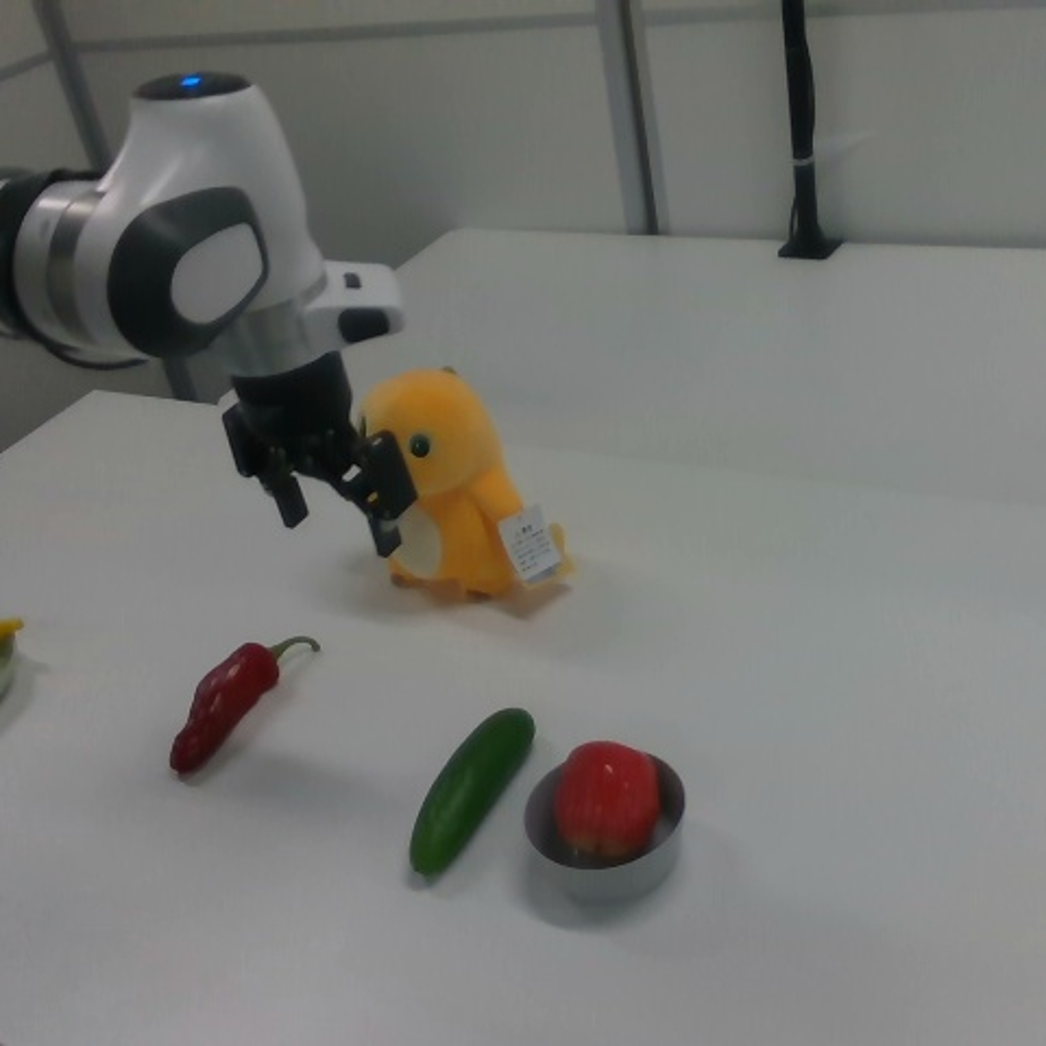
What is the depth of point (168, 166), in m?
0.751
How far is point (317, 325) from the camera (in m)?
0.858
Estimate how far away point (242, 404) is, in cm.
89.9
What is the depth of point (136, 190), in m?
0.741
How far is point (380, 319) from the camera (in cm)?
87.3
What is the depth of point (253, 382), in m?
0.882
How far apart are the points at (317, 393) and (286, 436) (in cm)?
3.8
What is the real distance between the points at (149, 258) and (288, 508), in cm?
31.3
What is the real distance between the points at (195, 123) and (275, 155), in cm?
5.7
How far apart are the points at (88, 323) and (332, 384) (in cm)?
18.7
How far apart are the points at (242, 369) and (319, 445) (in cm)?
8.7
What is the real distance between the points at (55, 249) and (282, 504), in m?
0.303
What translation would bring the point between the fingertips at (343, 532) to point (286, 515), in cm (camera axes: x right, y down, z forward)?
-4.5, -1.3, 0.6
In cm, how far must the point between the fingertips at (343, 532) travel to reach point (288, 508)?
4.7
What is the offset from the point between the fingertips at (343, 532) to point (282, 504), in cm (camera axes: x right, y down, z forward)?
-4.6, -2.1, -0.1
